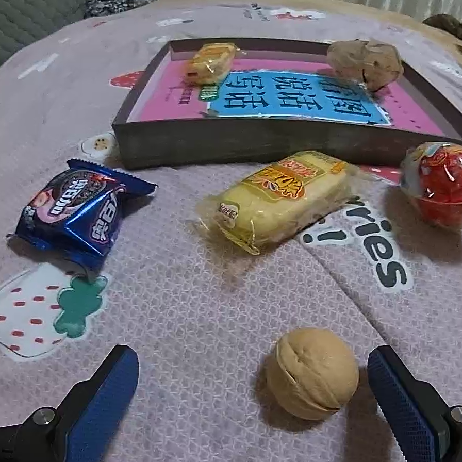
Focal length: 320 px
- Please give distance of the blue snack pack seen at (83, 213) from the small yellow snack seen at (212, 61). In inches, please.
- approx 9 in
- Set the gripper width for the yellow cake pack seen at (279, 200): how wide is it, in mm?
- Something like 40 mm.
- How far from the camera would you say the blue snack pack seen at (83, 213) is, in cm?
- I'd say 14 cm.
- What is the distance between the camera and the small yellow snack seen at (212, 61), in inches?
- That's 11 in.
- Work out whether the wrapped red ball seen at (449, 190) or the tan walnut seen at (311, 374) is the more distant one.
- I'd go with the wrapped red ball.
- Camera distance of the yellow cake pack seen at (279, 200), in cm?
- 15 cm or so.
